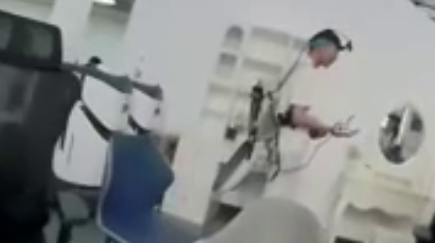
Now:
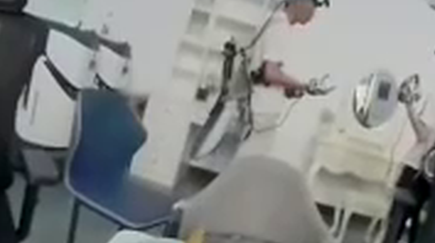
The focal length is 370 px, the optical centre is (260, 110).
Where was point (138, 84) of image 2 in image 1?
[170, 125]
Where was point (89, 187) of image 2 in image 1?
[119, 225]
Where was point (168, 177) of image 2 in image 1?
[198, 215]
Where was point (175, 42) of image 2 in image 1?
[205, 85]
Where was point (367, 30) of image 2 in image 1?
[393, 67]
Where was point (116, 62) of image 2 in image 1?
[149, 104]
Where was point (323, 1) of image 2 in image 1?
[346, 45]
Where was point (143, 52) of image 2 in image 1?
[174, 95]
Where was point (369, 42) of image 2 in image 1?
[396, 78]
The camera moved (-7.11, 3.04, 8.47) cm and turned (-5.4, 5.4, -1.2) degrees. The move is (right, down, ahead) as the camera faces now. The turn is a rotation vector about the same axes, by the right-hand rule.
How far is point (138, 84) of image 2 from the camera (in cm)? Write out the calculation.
Match in image 1: (170, 125)
Lens distortion: small
Corrected for the turn = (170, 125) rotated by (5.4, -5.4, 1.2) degrees = (132, 88)
Parallax in x = 132 − 138 = -6 px, too small to triangulate
Depth ≈ 330.9 cm
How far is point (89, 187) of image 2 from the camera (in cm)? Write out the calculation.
Match in image 1: (119, 225)
Lens distortion: too large to triangulate
Depth ≈ 137.8 cm
